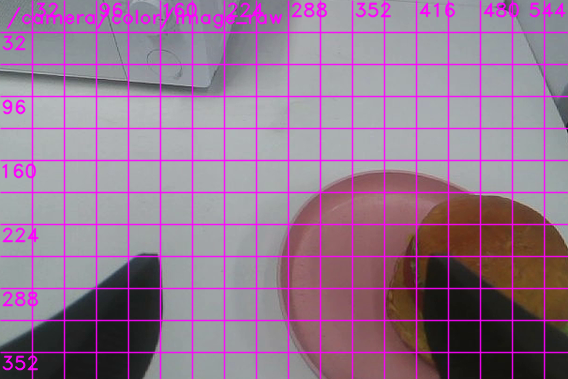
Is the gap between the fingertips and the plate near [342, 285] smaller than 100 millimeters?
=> No.
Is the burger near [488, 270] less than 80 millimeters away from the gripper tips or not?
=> No.
